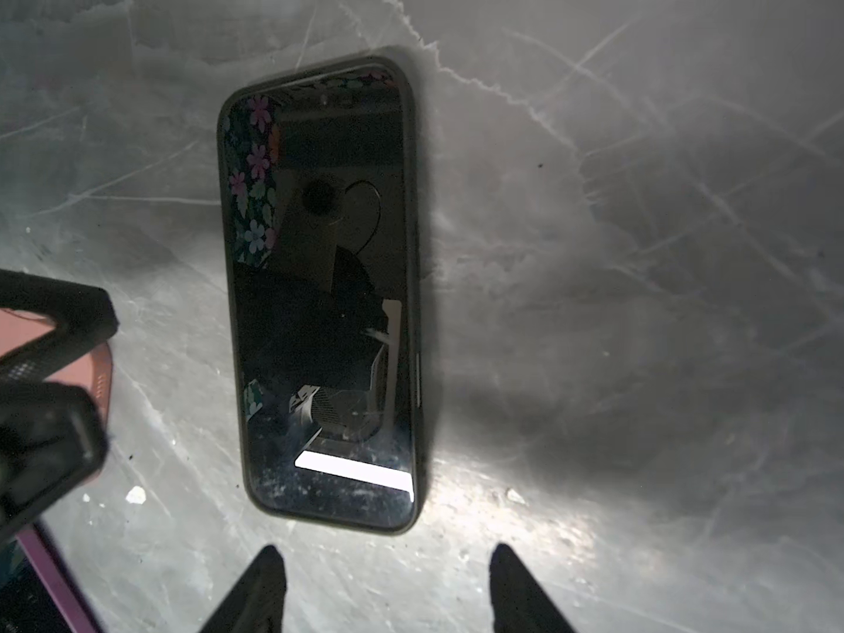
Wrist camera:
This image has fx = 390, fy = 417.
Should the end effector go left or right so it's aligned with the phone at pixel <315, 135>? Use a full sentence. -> Measured against the claw, the phone at pixel <315, 135> lies left.
